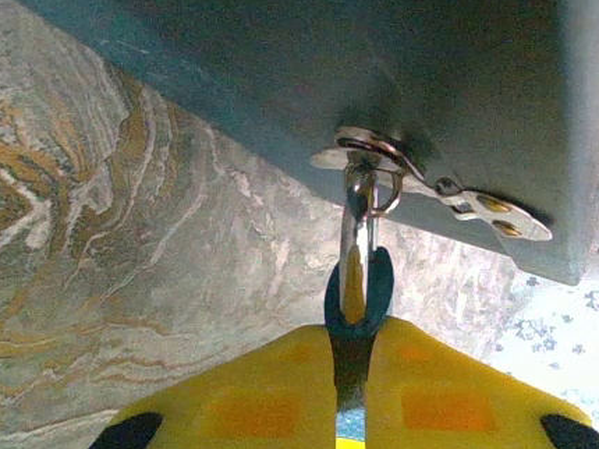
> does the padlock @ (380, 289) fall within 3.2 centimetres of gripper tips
yes
